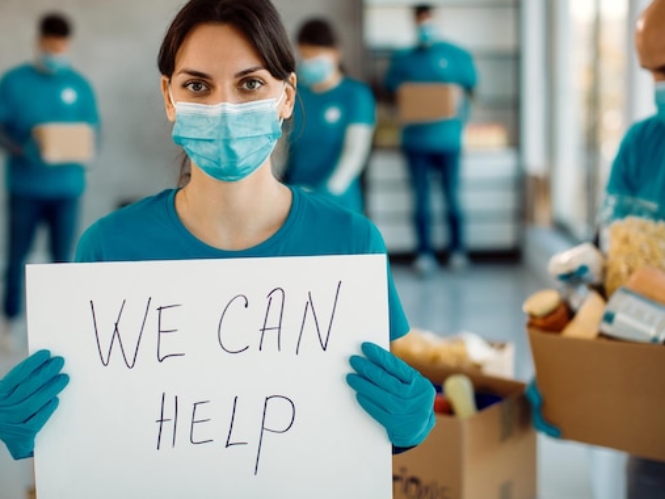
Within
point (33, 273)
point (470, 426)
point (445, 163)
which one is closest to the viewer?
point (33, 273)

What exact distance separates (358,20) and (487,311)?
2.77m

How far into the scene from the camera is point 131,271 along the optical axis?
4.26 ft

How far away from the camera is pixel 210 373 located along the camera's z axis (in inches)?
52.0

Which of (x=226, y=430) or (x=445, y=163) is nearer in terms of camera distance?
(x=226, y=430)

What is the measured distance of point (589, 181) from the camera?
583cm

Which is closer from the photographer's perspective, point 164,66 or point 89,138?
point 164,66

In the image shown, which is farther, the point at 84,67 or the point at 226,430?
the point at 84,67

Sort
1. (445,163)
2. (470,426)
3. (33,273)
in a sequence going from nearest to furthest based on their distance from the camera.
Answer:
(33,273)
(470,426)
(445,163)

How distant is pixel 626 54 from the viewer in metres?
3.99

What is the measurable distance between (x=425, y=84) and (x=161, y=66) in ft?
15.6

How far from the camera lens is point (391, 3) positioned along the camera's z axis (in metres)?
6.73

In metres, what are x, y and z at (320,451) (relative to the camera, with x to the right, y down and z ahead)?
(-0.02, 0.29, 1.33)

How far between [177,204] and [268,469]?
1.36 ft

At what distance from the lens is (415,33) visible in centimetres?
664

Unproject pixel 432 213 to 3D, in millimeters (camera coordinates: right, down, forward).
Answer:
(710, -257, 6675)

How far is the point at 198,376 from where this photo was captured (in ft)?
4.33

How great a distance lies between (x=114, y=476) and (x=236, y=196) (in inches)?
17.2

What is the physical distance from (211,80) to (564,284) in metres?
1.14

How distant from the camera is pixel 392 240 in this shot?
6.82 meters

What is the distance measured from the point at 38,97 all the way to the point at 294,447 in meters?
3.72

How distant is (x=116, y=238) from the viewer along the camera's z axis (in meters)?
1.38

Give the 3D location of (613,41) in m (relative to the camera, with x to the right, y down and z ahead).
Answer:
(1.55, -1.14, 5.16)
